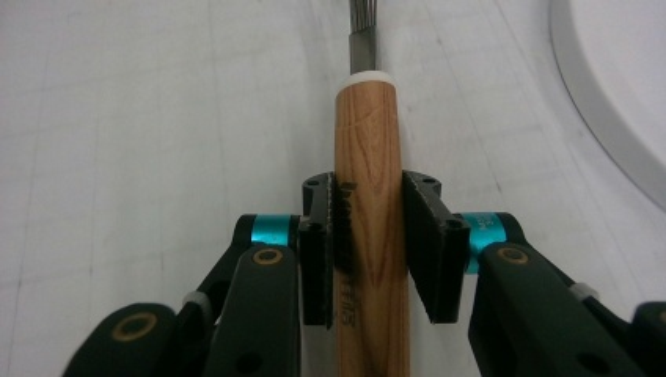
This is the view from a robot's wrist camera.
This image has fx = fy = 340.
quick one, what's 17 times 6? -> 102
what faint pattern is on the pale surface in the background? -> thin grid-like lines
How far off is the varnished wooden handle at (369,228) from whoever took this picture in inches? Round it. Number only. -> 3
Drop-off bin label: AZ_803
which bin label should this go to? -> AZ_803
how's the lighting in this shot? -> dim and greyish
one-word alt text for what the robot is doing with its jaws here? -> Gripping
